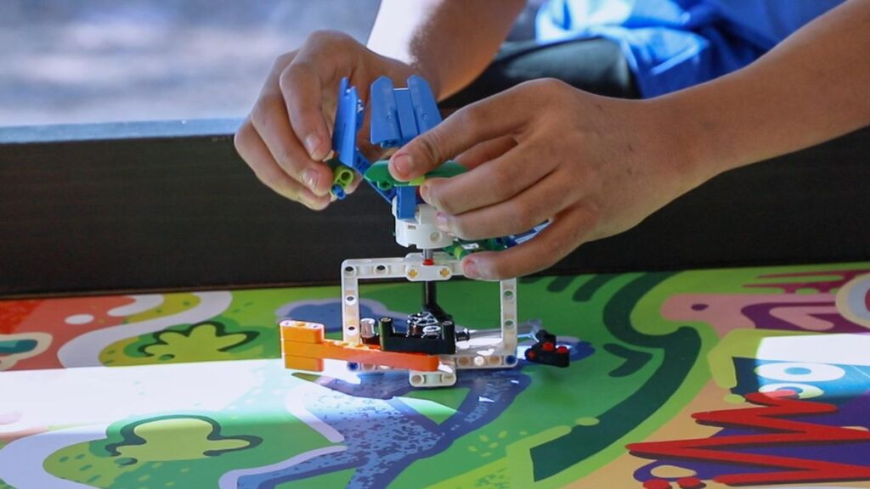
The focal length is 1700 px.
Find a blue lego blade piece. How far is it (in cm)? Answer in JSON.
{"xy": [347, 125], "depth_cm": 80.1}
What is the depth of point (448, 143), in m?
0.78
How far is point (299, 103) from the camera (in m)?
0.83
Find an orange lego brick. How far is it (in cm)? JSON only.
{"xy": [359, 355], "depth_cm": 86.0}
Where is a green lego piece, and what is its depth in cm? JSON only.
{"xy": [390, 182], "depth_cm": 80.1}
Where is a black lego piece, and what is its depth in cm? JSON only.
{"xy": [419, 339], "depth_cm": 85.4}
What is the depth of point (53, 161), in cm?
97.8
